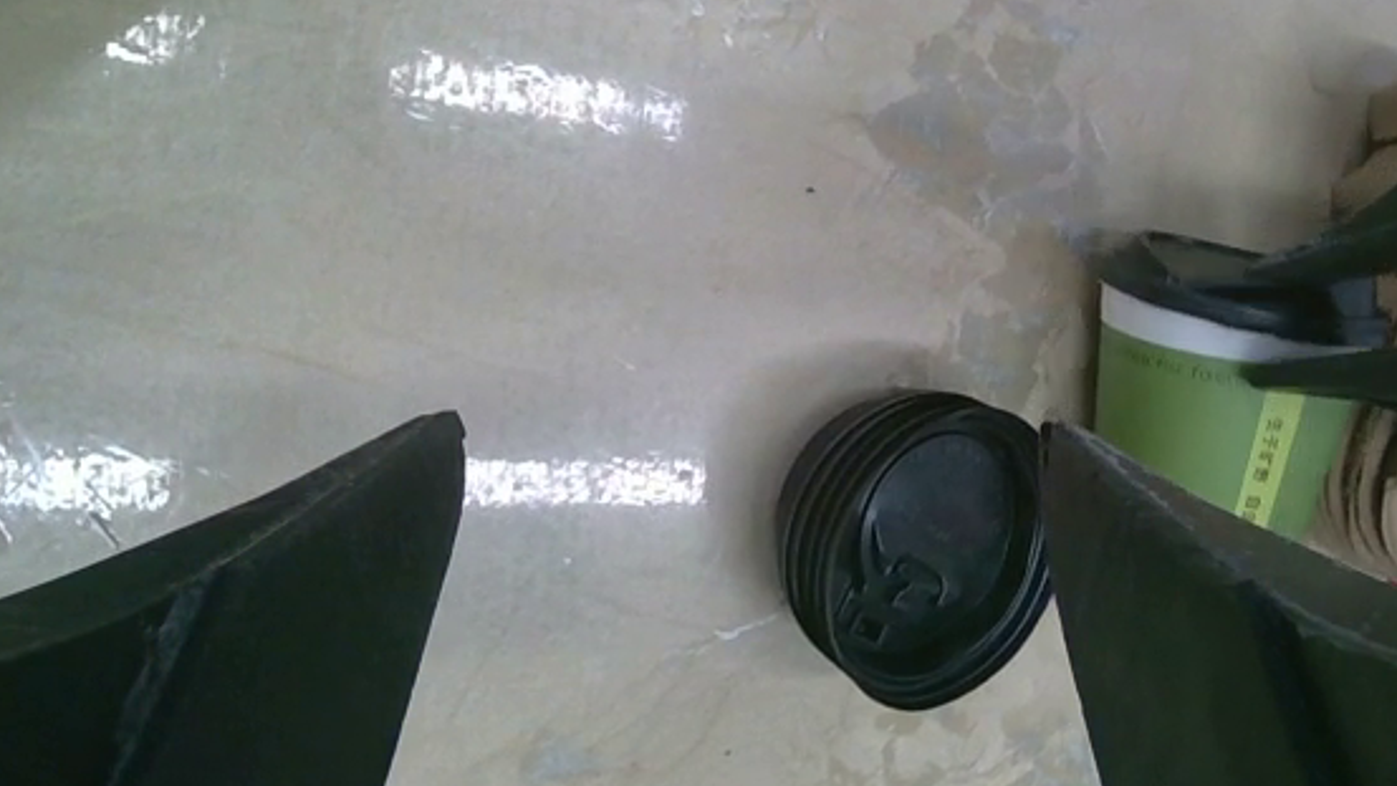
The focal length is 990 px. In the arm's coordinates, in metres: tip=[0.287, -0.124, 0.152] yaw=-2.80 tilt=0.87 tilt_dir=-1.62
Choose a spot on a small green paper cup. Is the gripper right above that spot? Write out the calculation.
Small green paper cup: at (1254, 451)
Going straight down, the gripper lands at: (557, 336)
Gap right in the picture ≈ 0.194 m
Gap up in the picture ≈ -0.035 m
Picture right, in the arm's axes = (cos(yaw), sin(yaw)) = (cos(-2.80), sin(-2.80)) = (-0.942, -0.335)
Picture up, in the arm's axes = (-sin(yaw), cos(yaw)) = (0.335, -0.942)
Move = gap right × picture right + gap up × picture up = 0.194 × (-0.942, -0.335) + (-0.035) × (0.335, -0.942) = (-0.194, -0.032) m
Goal = tip + move = (0.287, -0.124) + (-0.194, -0.032) = (0.093, -0.156) m
Distance to move = √((-0.194)² + (-0.032)²) = 0.197 m
Lined up (within 0.02 m)? 0.197 ≥ 0.02, so no
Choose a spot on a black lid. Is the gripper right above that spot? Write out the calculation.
Black lid: at (905, 519)
Going straight down, the gripper lands at: (557, 336)
Gap right in the picture ≈ 0.097 m
Gap up in the picture ≈ -0.056 m
Picture right, in the arm's axes = (cos(yaw), sin(yaw)) = (cos(-2.80), sin(-2.80)) = (-0.942, -0.335)
Picture up, in the arm's axes = (-sin(yaw), cos(yaw)) = (0.335, -0.942)
Move = gap right × picture right + gap up × picture up = 0.097 × (-0.942, -0.335) + (-0.056) × (0.335, -0.942) = (-0.110, 0.020) m
Goal = tip + move = (0.287, -0.124) + (-0.110, 0.020) = (0.177, -0.104) m
Distance to move = √((-0.110)² + 0.020²) = 0.112 m
Lined up (within 0.02 m)? 0.112 ≥ 0.02, so no
